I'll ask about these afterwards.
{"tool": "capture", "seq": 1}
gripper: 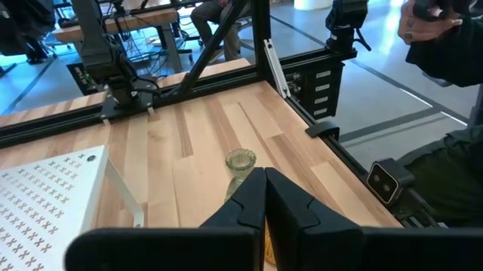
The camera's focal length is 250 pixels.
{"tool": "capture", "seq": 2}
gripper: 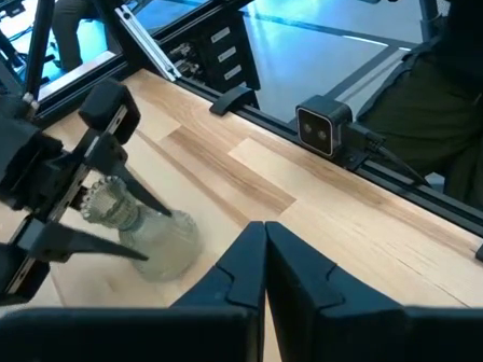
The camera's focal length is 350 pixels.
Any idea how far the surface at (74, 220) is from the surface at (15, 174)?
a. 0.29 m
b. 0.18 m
b
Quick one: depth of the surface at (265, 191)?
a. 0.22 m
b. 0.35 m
b
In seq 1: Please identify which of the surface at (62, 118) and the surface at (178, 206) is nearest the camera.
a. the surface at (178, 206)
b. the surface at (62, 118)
a
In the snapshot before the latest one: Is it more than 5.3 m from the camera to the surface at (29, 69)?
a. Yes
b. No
b
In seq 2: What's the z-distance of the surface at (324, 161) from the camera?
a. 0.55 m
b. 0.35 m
b
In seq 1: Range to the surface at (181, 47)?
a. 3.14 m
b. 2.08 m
a
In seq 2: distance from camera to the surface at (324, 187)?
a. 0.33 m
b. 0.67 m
a
